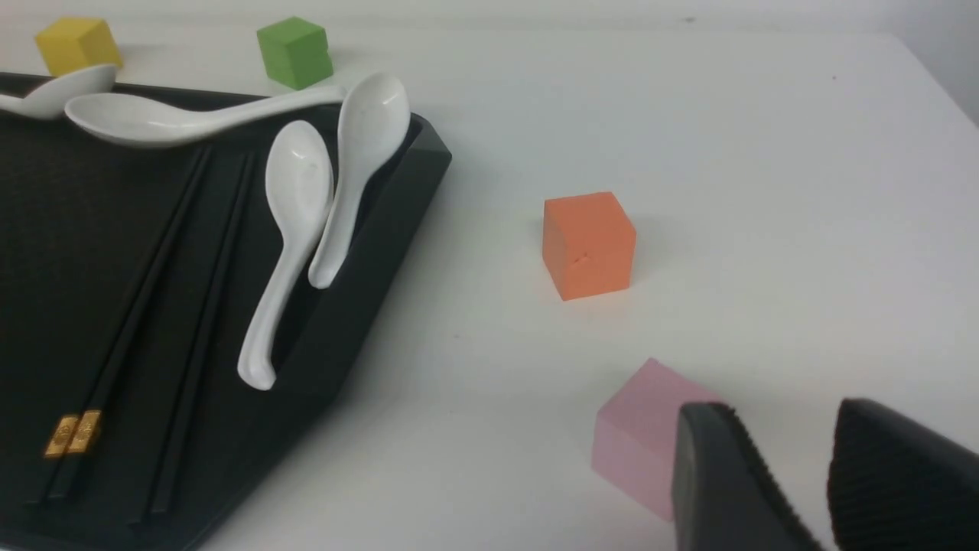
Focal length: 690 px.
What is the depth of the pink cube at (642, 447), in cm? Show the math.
True size ≈ 4.9 cm
Edge pixels: (624, 491), (674, 371)
Size in pixels = √((674 - 624)² + (491 - 371)²) = 130 px
Distance from the camera = focal length × true size / size in pixels = 690 × 4.9 / 130 = 26.0 cm
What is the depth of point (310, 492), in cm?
27.5
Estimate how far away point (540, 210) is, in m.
0.404
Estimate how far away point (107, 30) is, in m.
0.533
